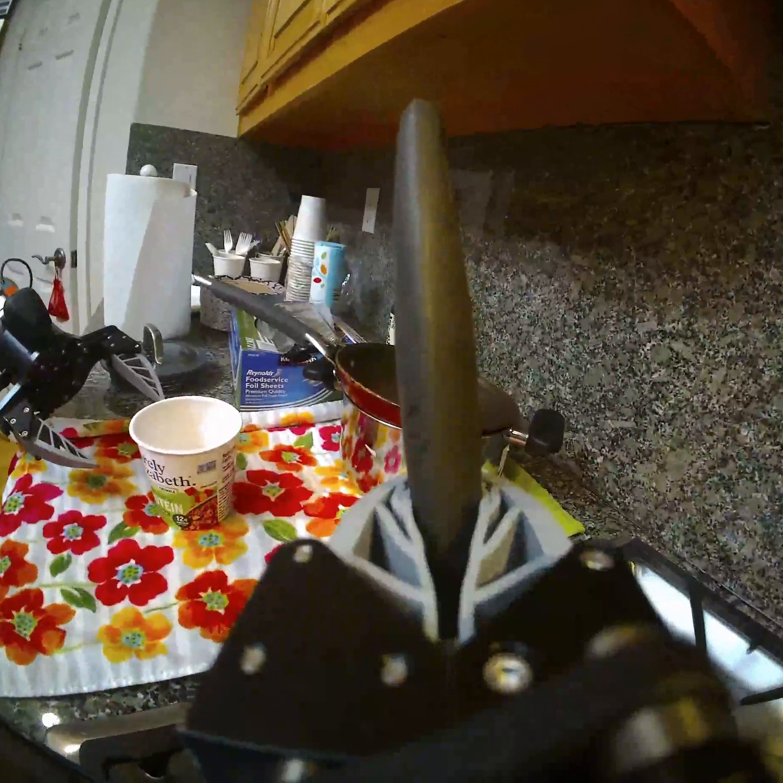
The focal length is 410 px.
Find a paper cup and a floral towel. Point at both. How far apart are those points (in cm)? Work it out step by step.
Paper cup: pixel (186, 435), depth ≈ 35.4 cm
Floral towel: pixel (100, 598), depth ≈ 24.2 cm
Difference in the image plane ≈ 10.4 cm
Depth difference = 35.4 - 24.2 = 11.2 cm
Straight-line distance = √(difference in the image plane² + depth difference²) = √(10.4² + 11.2²) = 15.3 cm
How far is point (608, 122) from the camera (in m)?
0.485
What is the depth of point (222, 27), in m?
1.059
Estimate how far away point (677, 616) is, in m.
0.318
